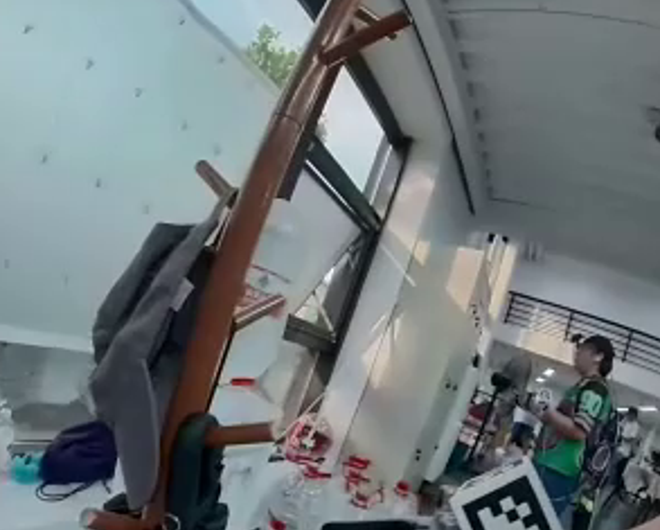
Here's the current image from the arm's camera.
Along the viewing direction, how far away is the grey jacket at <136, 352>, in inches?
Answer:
Around 9.3 in
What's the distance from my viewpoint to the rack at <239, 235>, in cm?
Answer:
Around 30.3 cm
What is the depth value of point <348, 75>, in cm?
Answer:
Around 196.1 cm
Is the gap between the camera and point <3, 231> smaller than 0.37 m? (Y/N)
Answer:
N
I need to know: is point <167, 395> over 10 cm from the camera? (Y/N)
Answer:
Y
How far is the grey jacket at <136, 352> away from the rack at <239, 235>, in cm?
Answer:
Around 13.3 cm
